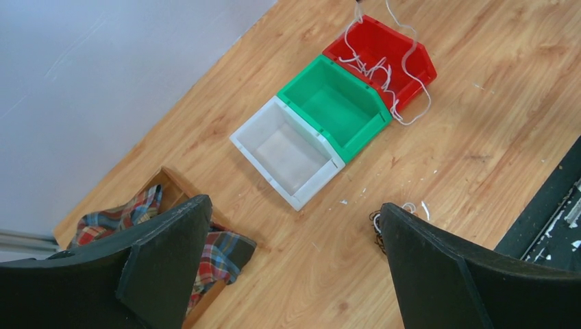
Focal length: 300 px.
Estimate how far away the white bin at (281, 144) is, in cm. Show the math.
Real size ≈ 18.5 cm
Edges: (254, 115), (322, 187)
Apparent size = √((322 − 254)² + (187 − 115)²) = 99 px
Depth = focal length × real size / apparent size = 300 × 18.5 / 99 = 56.1 cm
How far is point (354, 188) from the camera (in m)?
0.539
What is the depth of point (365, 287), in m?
0.476
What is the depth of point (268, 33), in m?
0.733
